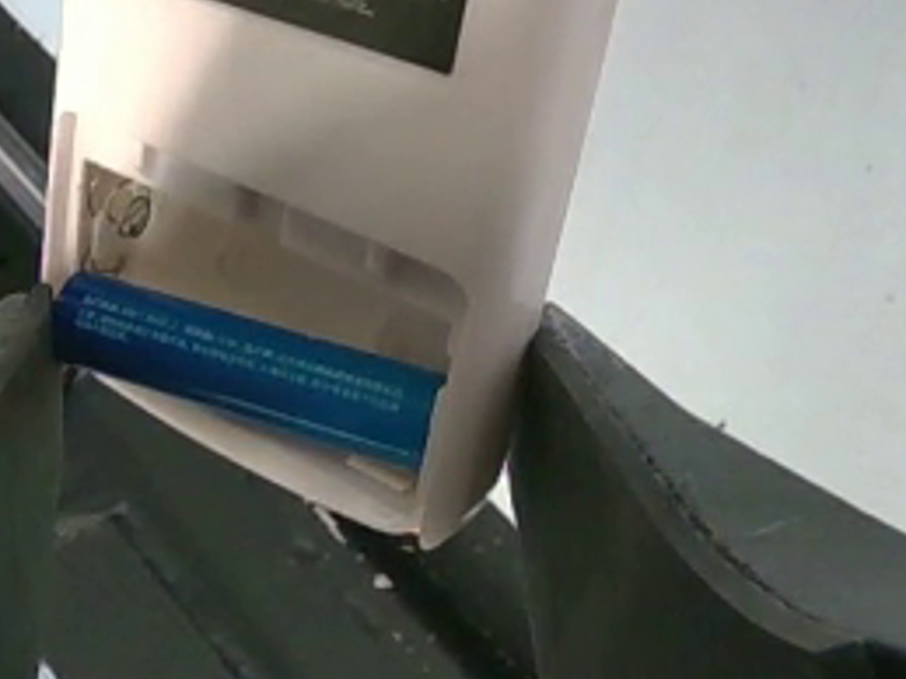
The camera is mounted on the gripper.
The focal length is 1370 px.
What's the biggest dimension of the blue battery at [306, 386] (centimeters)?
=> Approx. 3.9 cm
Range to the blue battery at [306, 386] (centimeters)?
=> Approx. 12.8 cm
